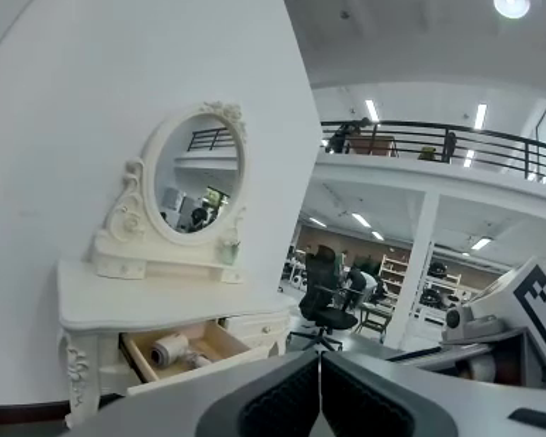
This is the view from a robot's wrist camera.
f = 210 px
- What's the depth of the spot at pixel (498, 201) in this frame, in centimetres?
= 185.6
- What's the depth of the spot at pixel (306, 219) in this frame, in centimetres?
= 596.5
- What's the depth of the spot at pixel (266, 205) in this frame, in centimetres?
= 137.7
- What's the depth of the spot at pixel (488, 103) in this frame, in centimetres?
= 288.8
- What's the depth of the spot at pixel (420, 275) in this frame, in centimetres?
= 228.8
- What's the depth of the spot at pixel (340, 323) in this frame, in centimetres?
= 183.3
